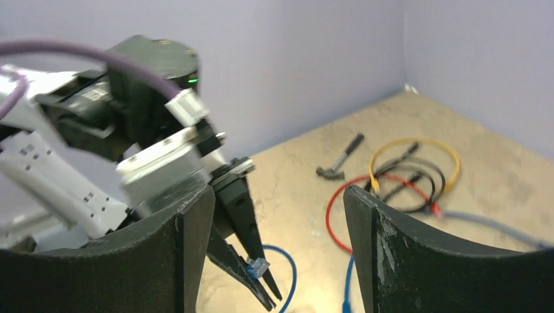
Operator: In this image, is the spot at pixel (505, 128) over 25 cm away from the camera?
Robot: yes
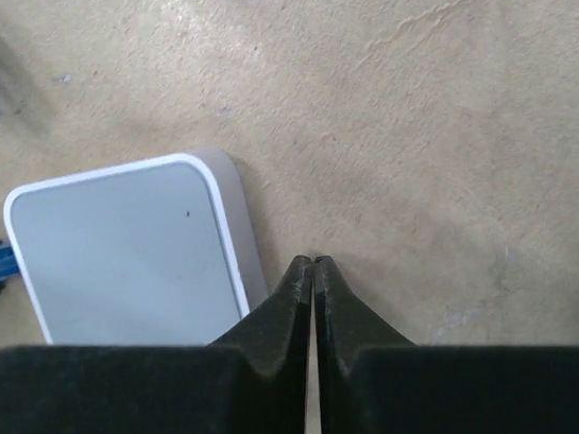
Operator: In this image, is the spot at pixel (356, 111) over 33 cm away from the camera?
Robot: no
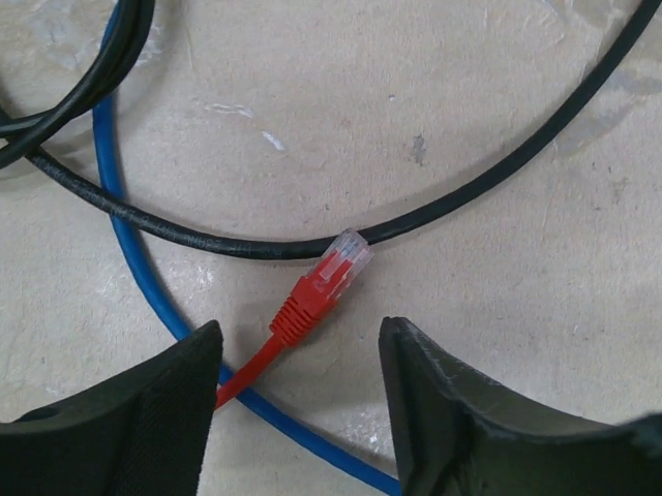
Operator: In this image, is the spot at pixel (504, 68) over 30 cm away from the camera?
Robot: no
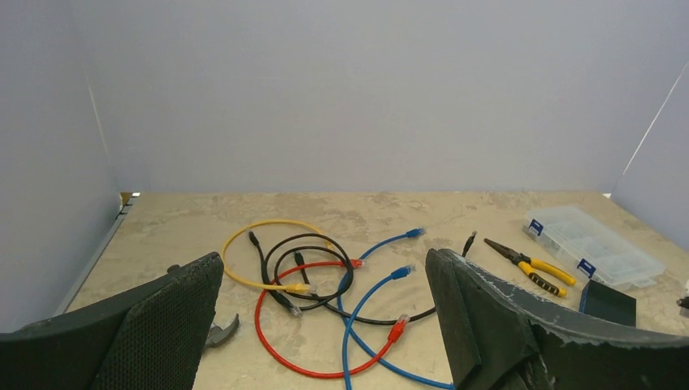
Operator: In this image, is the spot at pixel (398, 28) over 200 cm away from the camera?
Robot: no
